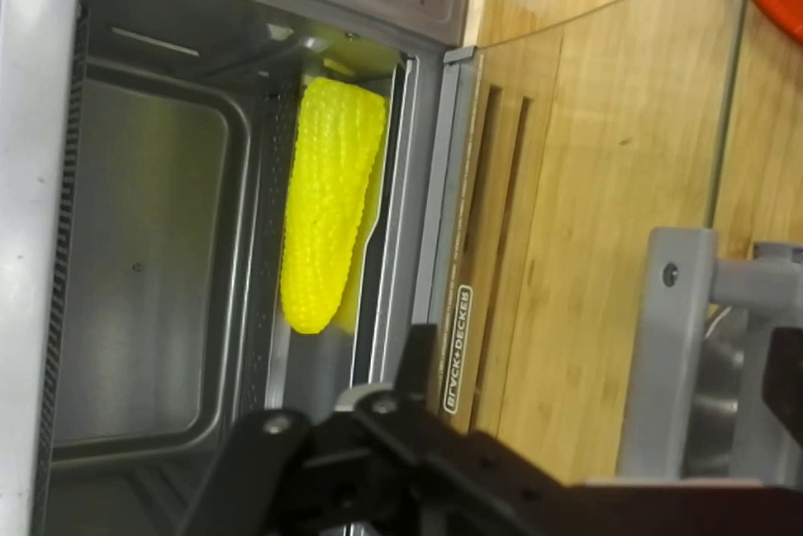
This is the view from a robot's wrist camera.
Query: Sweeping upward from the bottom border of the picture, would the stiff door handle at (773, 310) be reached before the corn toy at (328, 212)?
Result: Yes.
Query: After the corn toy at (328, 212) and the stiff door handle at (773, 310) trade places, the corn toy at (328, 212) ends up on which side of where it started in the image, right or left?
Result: Right.
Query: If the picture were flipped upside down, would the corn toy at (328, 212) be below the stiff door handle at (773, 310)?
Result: Yes.
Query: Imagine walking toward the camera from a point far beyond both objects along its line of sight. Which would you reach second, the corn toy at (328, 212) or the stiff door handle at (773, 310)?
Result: The stiff door handle.
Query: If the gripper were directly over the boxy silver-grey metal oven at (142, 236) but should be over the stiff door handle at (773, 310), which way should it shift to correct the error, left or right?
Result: Right.
